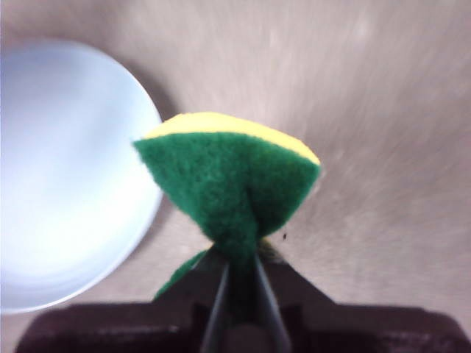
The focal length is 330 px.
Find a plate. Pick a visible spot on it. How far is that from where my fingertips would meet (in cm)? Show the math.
Where the fingertips would meet: pixel (241, 239), depth ≈ 13.4 cm
Plate: pixel (66, 177), depth ≈ 26.3 cm
Ahead = object depth - fingertip depth = 26.3 - 13.4 = 12.9 cm
Right of the fingertips ≈ -13.8 cm
Down from the fingertips ≈ -2.4 cm
Straight-line distance = √(ahead² + right² + down²) = √(12.9² + (-13.8)² + (-2.4)²) = 19.0 cm
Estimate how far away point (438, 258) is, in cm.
24.2
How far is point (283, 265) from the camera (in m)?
0.100
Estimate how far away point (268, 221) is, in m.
0.116
